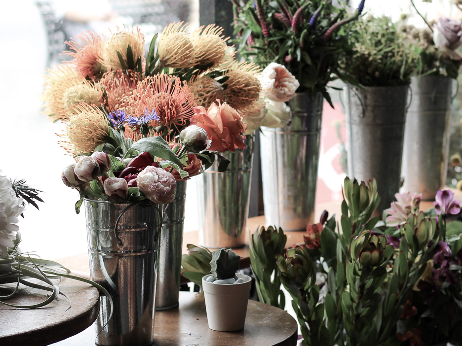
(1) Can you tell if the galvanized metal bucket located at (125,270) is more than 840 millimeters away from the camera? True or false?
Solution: true
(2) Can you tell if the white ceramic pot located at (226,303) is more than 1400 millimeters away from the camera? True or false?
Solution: true
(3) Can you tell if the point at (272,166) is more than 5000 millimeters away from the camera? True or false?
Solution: false
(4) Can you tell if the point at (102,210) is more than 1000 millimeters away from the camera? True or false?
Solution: true
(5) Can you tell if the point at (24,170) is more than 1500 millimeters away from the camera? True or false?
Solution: true
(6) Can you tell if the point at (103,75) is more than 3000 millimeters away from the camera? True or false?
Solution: false
